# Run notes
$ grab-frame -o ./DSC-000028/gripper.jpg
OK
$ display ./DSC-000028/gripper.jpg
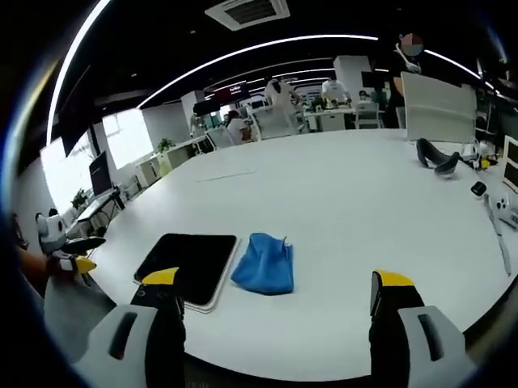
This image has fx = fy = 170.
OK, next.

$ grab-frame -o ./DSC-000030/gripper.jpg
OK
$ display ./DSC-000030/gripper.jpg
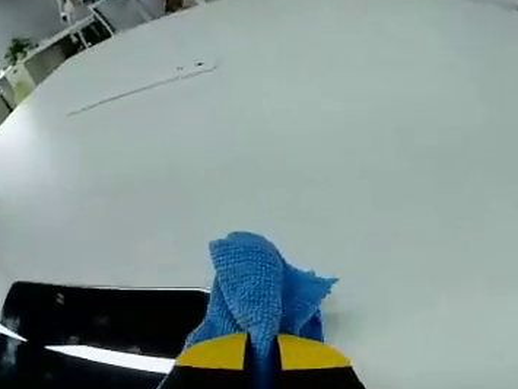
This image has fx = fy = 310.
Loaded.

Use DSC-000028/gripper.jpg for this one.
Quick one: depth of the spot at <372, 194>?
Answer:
The camera's distance to the spot at <372, 194> comes out to 35.2 cm.
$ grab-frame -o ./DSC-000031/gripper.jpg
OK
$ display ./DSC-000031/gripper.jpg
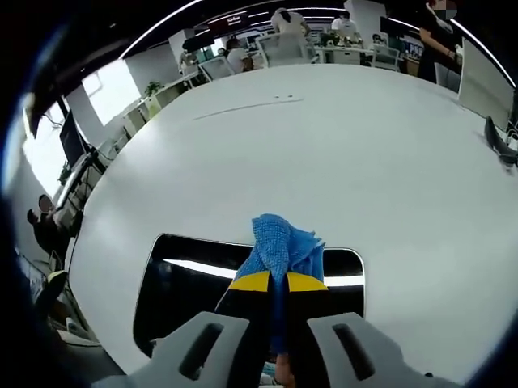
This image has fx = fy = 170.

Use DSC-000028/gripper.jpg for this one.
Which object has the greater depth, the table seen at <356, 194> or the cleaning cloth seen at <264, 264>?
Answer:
In terms of distance to the camera, between the table seen at <356, 194> and the cleaning cloth seen at <264, 264> the larger belongs to the table.
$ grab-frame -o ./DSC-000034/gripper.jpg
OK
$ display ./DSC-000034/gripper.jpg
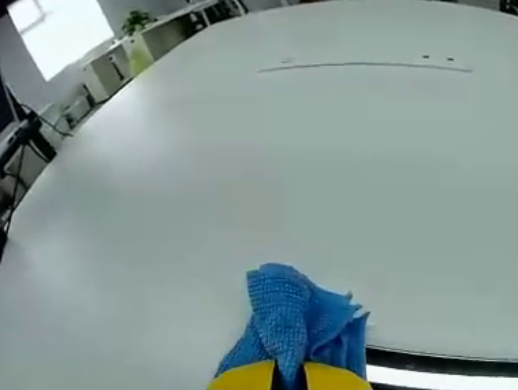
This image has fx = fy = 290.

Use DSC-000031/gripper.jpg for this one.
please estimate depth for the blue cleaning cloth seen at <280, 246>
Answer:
Looking through the camera, the blue cleaning cloth seen at <280, 246> is about 11.0 cm away.
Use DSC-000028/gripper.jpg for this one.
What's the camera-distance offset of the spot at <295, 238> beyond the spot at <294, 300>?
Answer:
From the camera, the spot at <295, 238> is more distant than the spot at <294, 300> by 10.4 cm.
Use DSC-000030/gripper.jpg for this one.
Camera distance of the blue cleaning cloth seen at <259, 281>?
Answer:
The distance between the lens and the blue cleaning cloth seen at <259, 281> is 11.2 cm.
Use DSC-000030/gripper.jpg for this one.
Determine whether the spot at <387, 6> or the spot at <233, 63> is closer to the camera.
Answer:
Comparing how far the spot at <387, 6> and the spot at <233, 63> are from the camera, the nearer is the spot at <233, 63>.
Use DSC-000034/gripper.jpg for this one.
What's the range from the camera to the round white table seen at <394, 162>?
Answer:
The estimated depth of the round white table seen at <394, 162> from the camera is 20.2 cm.
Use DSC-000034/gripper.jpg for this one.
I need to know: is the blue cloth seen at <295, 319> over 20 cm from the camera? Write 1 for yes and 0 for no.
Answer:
0
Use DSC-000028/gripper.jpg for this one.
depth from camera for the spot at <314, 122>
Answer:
Measured from the camera, the spot at <314, 122> is 276.8 cm away.
